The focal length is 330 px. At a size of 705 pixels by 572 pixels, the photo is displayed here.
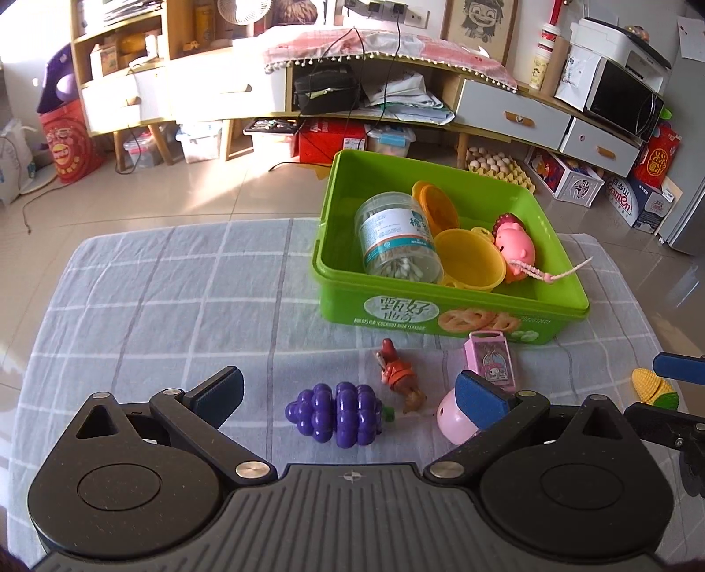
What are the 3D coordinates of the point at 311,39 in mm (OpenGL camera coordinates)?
(-122, 784, -770)

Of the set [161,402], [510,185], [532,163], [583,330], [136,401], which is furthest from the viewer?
[532,163]

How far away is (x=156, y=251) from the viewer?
0.318 meters

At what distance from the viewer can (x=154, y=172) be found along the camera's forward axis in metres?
1.012

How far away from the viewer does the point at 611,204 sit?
4.260 ft

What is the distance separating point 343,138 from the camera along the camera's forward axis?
1.015 m

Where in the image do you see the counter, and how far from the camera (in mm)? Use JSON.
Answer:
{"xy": [176, 282], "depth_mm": 294}

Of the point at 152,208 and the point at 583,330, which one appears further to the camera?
the point at 152,208

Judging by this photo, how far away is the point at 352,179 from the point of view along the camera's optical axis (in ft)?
1.247

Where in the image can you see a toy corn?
(651, 387)

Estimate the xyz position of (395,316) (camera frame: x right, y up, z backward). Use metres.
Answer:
(0.036, -0.016, -0.268)

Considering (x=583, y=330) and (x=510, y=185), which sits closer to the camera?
(x=583, y=330)

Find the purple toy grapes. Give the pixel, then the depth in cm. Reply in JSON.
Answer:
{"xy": [335, 413], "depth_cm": 20.4}

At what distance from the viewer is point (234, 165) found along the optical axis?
1.054 metres

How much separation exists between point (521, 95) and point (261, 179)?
3.092 ft

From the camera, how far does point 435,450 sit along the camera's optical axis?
22.2 cm

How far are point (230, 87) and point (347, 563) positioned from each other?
1.115m

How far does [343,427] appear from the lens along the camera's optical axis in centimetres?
19.1

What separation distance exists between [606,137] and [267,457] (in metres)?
1.543

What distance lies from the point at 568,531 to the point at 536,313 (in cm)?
23.9
